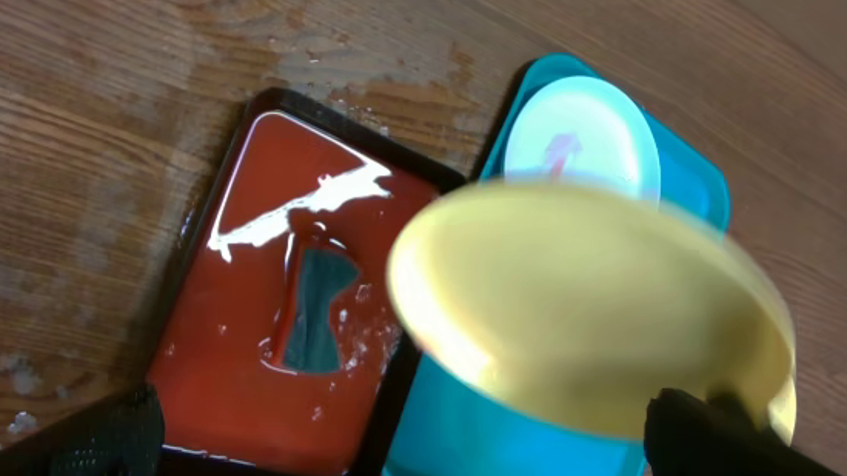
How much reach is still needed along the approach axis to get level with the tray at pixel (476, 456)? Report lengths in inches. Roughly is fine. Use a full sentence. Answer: To be level with the tray at pixel (476, 456), the gripper must still advance 10 in.
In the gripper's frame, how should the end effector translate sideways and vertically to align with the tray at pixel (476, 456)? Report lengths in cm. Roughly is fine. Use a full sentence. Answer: The alignment correction needed for the tray at pixel (476, 456) in the gripper's frame is 6 cm right and 31 cm down.
